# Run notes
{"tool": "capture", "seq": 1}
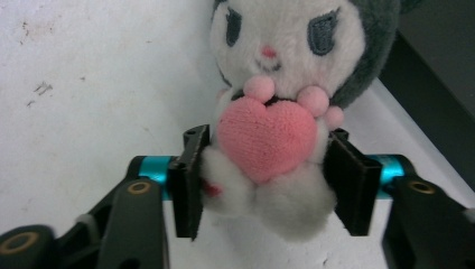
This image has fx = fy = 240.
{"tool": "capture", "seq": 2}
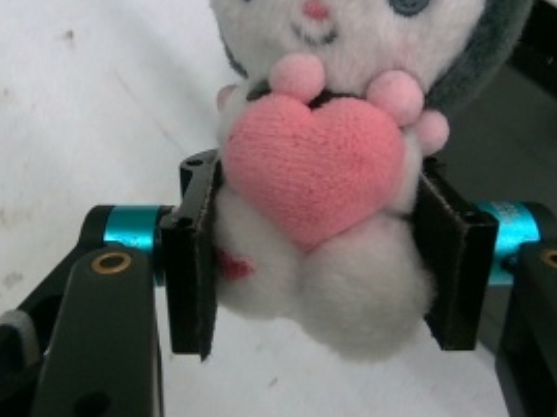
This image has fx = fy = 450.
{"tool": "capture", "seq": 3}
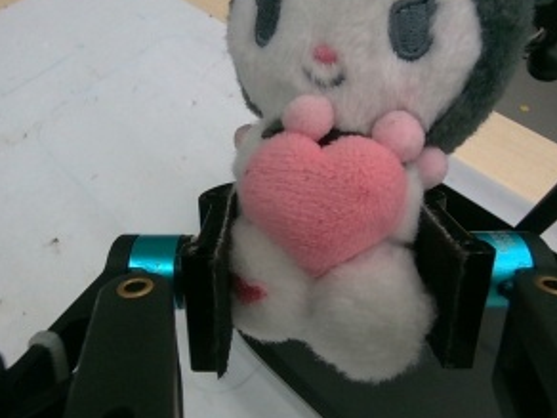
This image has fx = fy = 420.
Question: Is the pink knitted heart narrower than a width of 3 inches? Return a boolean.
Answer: True

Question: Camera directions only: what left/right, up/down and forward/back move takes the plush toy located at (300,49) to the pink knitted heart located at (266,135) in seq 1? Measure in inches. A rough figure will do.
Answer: 0 inches to the left; 1 inch down; 0 inches back

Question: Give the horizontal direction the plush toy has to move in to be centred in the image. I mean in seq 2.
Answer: Left

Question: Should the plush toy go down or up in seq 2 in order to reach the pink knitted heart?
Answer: Down

